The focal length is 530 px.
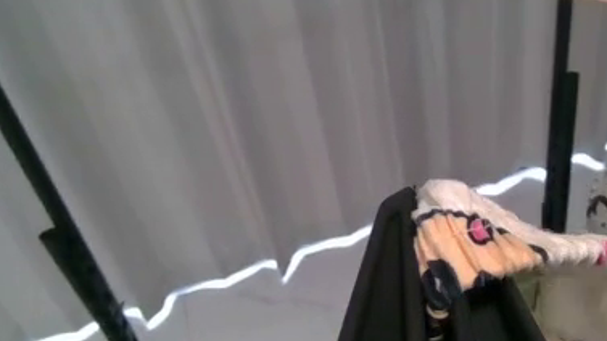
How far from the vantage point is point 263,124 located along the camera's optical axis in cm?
148.2

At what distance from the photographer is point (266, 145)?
1.508 meters

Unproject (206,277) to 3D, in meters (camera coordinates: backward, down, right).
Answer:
(-1.659, 0.334, -0.292)

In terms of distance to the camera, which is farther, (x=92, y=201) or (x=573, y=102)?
(x=92, y=201)

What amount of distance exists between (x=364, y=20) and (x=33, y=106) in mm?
818

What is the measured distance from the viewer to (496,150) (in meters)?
1.733

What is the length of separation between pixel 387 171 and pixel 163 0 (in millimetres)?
772

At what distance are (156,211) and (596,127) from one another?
149.6 centimetres

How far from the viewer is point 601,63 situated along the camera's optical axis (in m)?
1.662

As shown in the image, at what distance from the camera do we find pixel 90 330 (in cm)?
159.1

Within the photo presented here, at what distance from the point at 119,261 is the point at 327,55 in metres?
0.799

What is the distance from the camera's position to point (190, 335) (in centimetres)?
149.1

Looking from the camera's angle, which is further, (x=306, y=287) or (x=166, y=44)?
(x=306, y=287)

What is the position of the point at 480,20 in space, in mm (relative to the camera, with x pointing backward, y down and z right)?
(-1472, -426, 503)

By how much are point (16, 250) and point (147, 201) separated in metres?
0.342

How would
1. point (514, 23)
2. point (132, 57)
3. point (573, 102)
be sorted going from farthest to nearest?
point (514, 23)
point (132, 57)
point (573, 102)

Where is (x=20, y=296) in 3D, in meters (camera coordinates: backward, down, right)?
(-1.519, 0.349, -0.765)

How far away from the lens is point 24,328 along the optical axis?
1.572 m

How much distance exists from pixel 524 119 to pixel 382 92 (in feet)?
1.802

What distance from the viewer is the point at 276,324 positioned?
146.7 cm

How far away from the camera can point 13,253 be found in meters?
1.458

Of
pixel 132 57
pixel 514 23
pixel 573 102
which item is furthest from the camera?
pixel 514 23

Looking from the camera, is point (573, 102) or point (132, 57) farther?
point (132, 57)
